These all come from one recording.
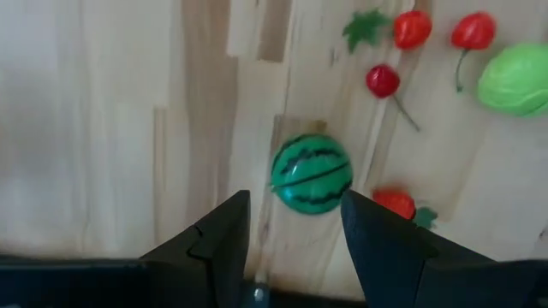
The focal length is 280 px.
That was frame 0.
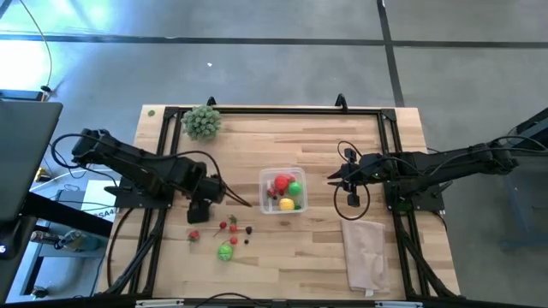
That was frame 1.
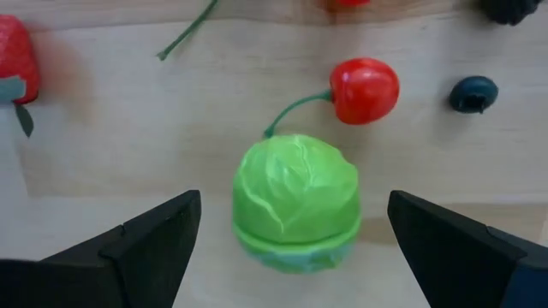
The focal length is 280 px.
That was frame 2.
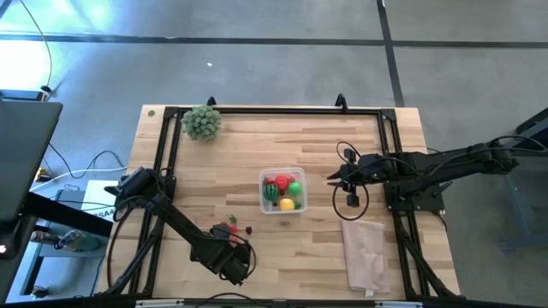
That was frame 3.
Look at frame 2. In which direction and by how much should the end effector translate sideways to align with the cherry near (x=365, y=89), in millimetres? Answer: right 22 millimetres
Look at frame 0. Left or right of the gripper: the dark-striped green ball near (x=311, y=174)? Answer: right
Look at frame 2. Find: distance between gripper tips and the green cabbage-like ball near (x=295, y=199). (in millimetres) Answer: 21 millimetres
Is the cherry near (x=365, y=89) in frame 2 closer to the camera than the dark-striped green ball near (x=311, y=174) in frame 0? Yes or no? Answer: yes
